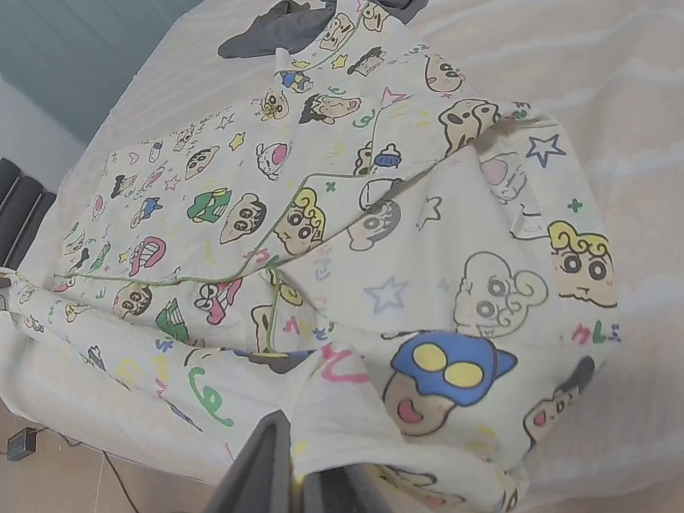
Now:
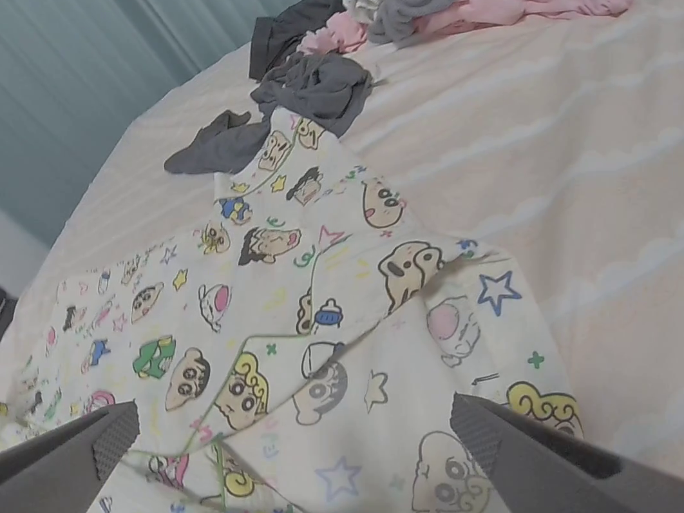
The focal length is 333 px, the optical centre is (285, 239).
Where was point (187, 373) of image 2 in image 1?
[243, 213]
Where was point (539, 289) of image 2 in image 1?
[581, 152]
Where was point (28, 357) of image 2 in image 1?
[74, 224]
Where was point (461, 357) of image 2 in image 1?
[507, 199]
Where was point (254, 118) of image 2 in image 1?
[315, 6]
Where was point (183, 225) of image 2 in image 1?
[240, 97]
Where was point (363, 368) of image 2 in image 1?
[417, 202]
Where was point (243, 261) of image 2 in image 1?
[303, 120]
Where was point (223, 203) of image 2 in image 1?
[284, 75]
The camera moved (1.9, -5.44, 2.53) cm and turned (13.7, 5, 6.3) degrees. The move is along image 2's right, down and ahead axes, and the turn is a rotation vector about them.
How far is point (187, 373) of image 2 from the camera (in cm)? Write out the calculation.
Same point in image 1: (243, 213)
Lens distortion: too large to triangulate
Estimated depth ~ 24.5 cm
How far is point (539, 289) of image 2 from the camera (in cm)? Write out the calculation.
Same point in image 1: (581, 152)
Lens distortion: too large to triangulate
Estimated depth ~ 15.2 cm
